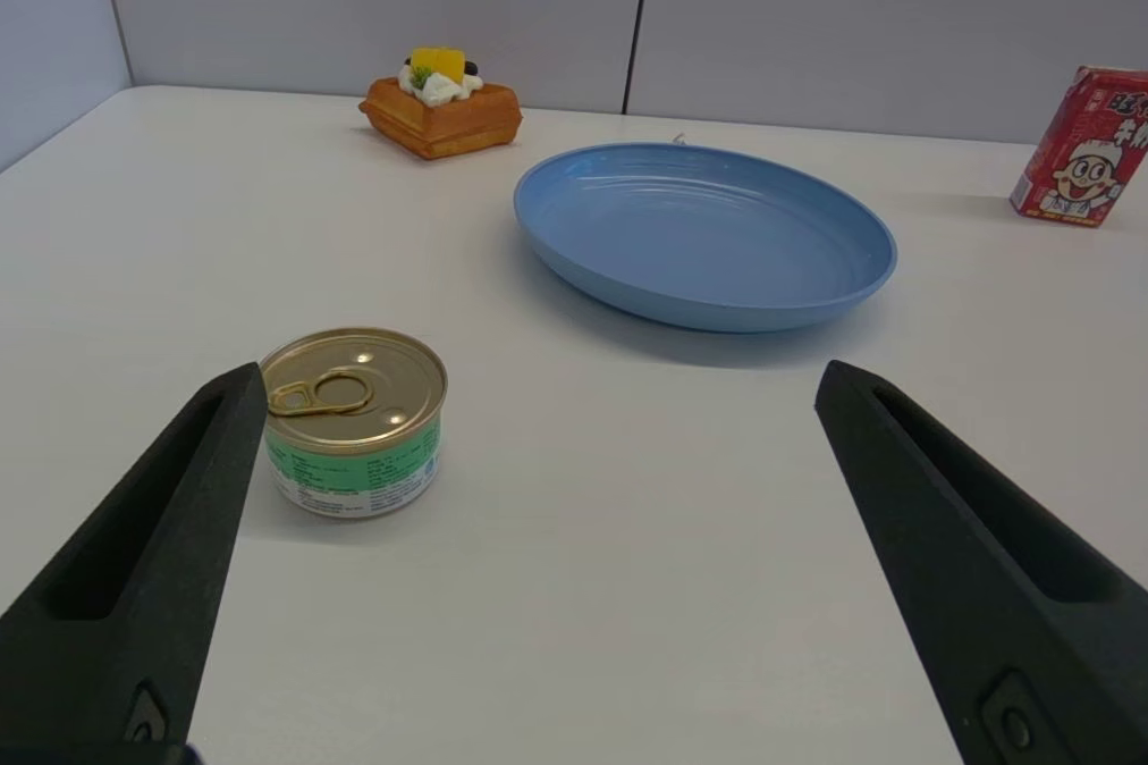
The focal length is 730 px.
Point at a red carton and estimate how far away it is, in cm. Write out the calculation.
Pixel: (1117, 103)
Edges: (1052, 120), (1137, 167)
Apparent size = √((1137 − 1052)² + (167 − 120)²) = 97 px
Real size ≈ 5.6 cm
Depth = focal length × real size / apparent size = 730 × 5.6 / 97 = 42.1 cm
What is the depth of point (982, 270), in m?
0.42
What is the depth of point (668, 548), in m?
0.24
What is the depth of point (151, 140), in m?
0.51
